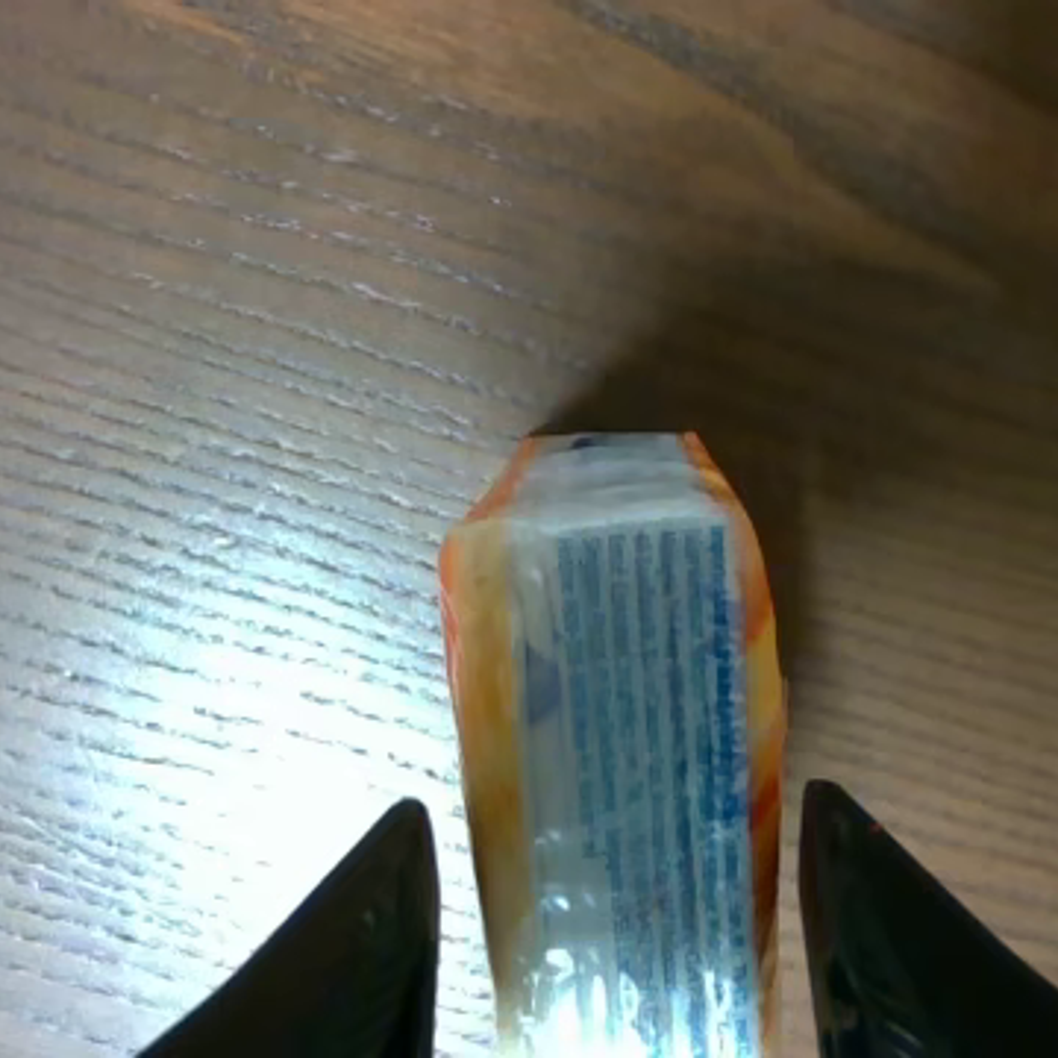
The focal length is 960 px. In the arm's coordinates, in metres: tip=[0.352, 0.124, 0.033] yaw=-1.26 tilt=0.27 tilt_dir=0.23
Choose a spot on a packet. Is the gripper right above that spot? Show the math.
Packet: at (609, 615)
Where the gripper would land: (594, 875)
Offset right in the image ≈ 0.001 m
Offset up in the image ≈ 0.029 m
Image right, in the arm's axes = (cos(yaw), sin(yaw)) = (cos(-1.26), sin(-1.26)) = (0.306, -0.952)
Image up, in the arm's axes = (-sin(yaw), cos(yaw)) = (0.952, 0.306)
Move = offset right × image right + offset up × image up = 0.001 × (0.306, -0.952) + 0.029 × (0.952, 0.306) = (0.028, 0.008) m
New position = tip + move = (0.352, 0.124) + (0.028, 0.008) = (0.380, 0.132) m
Length of the move = √(0.028² + 0.008²) = 0.029 m
Lined up (within 0.02 m)? 0.029 ≥ 0.02, so no
